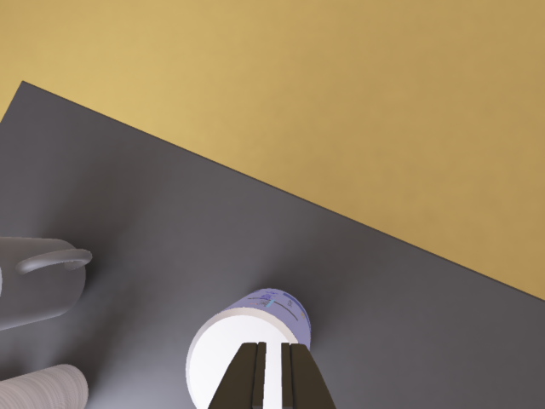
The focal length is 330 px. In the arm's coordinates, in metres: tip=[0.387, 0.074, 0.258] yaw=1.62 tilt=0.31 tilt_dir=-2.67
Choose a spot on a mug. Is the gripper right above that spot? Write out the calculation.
Mug: pixel (40, 285)
Going straight down, the gripper lands at: (305, 281)
Gap right in the image: about -0.222 m
Gap up in the image: about -0.005 m
Image right, in the arm's axes = (cos(yaw), sin(yaw)) = (cos(1.62), sin(1.62)) = (-0.049, 0.999)
Image up, in the arm's axes = (-sin(yaw), cos(yaw)) = (-0.999, -0.049)
Move = gap right * image right + gap up * image up = -0.222 * (-0.049, 0.999) + (-0.005) * (-0.999, -0.049) = (0.016, -0.222) m
Goal = tip + move = (0.387, 0.074) + (0.016, -0.222) = (0.403, -0.148) m
Length of the move = sqrt(0.016^2 + (-0.222)^2) = 0.223 m
Lined up (within 0.02 m)? 0.223 >= 0.02, so no
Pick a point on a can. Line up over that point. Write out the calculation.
Can: pixel (238, 326)
Going straight down, the gripper lands at: (305, 281)
Gap right in the image: about -0.035 m
Gap up in the image: about -0.017 m
Image right, in the arm's axes = (cos(yaw), sin(yaw)) = (cos(1.62), sin(1.62)) = (-0.049, 0.999)
Image up, in the arm's axes = (-sin(yaw), cos(yaw)) = (-0.999, -0.049)
Move = gap right * image right + gap up * image up = -0.035 * (-0.049, 0.999) + (-0.017) * (-0.999, -0.049) = (0.019, -0.034) m
Goal = tip + move = (0.387, 0.074) + (0.019, -0.034) = (0.406, 0.040) m
Length of the move = sqrt(0.019^2 + (-0.034)^2) = 0.039 m
Lined up before moving (within 0.02 m)? 0.039 >= 0.02, so no
